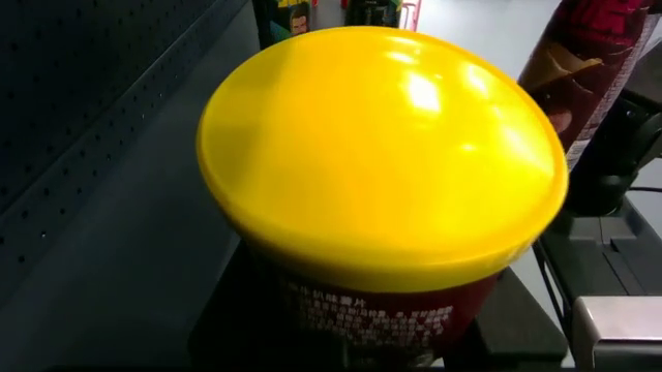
The camera is separated from pixel 162,99 by 44.7 cm.
The distance between the lens and pixel 639,328 is 37.1 cm.
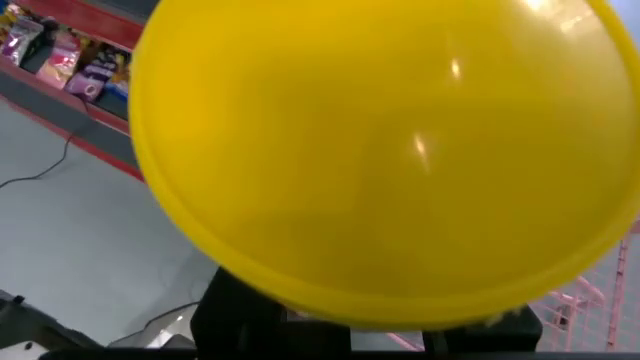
The camera is separated from pixel 111,286 by 113.4 cm.
The distance between the lens and pixel 88,167 is 131.2 cm.
